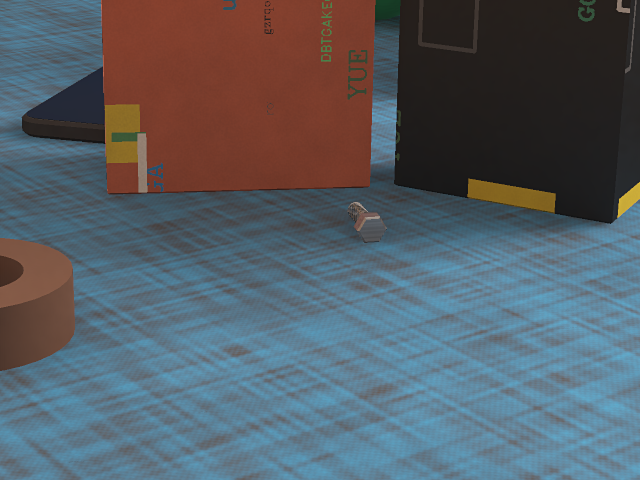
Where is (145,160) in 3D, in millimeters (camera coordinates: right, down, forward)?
(-65, -30, 593)

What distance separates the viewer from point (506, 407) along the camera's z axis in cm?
43.1

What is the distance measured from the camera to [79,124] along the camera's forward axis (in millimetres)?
659

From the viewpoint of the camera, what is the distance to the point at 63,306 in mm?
461

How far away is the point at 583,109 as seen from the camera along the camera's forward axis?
1.858ft

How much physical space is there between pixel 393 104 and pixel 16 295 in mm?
310

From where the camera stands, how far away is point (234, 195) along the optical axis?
1.964 feet

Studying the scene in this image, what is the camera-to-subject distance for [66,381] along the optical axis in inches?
17.41

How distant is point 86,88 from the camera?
71.1 centimetres

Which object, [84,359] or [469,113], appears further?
[469,113]

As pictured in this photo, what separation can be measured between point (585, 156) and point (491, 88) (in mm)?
42

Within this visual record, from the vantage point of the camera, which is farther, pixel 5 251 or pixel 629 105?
pixel 629 105

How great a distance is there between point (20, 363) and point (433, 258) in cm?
15.4

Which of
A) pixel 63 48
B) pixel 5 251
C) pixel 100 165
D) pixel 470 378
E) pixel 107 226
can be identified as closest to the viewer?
pixel 470 378

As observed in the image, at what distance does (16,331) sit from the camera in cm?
44.7

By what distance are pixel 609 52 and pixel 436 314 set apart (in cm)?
12.7

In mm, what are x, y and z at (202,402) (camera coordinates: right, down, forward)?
(-32, 44, 431)
